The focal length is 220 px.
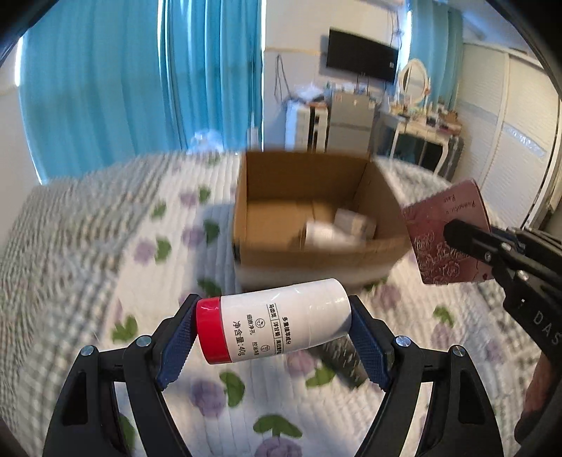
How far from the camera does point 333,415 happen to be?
183mm

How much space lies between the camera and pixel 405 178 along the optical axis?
0.477 metres

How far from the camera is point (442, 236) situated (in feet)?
0.355

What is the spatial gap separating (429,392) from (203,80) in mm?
2357

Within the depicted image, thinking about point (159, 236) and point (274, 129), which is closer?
point (159, 236)

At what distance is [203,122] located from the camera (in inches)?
72.63

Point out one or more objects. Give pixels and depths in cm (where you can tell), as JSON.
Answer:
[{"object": "bottle", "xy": [274, 325], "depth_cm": 9.1}, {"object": "box", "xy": [316, 218]}]

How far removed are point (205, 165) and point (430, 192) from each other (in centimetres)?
55.7

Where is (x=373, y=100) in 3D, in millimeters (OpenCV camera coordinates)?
(848, -1178, 1391)

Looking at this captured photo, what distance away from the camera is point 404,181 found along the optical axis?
18.65 inches

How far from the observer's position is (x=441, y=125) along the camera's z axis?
1.423m

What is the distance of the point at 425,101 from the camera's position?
1.494m

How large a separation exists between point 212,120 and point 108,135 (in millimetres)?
1187

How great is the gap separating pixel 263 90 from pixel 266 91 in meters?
0.027

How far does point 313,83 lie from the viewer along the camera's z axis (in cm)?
158.6

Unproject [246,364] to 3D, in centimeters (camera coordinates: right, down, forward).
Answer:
(-3.1, 14.5, 22.3)

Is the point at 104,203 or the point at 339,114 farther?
the point at 339,114

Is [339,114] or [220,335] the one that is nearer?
[220,335]
